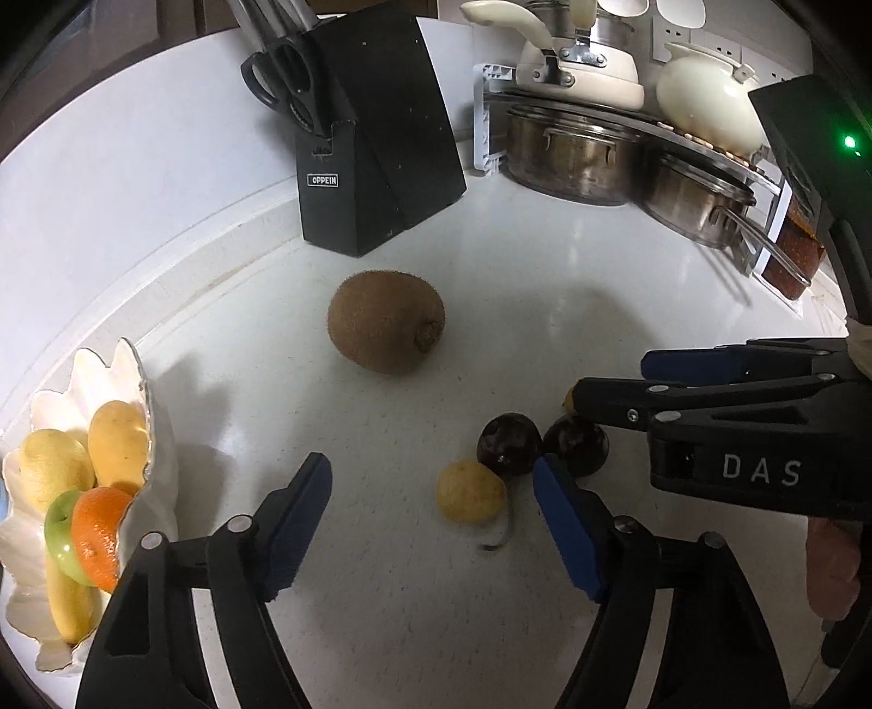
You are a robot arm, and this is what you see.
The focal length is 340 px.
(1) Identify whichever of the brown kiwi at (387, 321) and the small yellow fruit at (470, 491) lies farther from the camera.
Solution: brown kiwi
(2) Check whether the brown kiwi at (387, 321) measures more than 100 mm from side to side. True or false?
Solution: False.
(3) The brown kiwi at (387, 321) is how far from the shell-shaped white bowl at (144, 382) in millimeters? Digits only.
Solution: 114
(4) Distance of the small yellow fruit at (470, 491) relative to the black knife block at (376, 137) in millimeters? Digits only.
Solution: 249
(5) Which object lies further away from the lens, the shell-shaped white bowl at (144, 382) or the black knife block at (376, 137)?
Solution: black knife block
